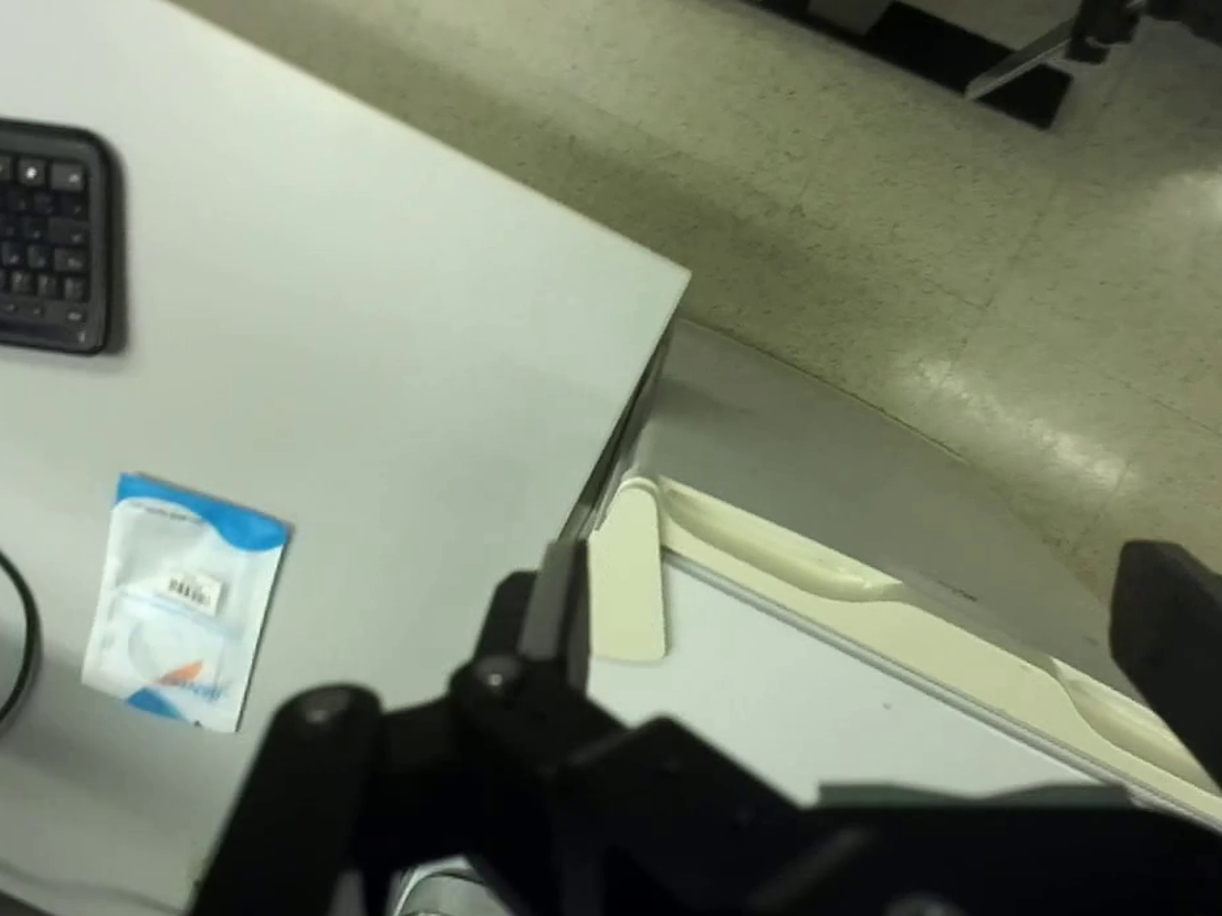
[request] how wide would u say the packet located at (187, 601) is
[cm] Digits only.
[reply] 14.5
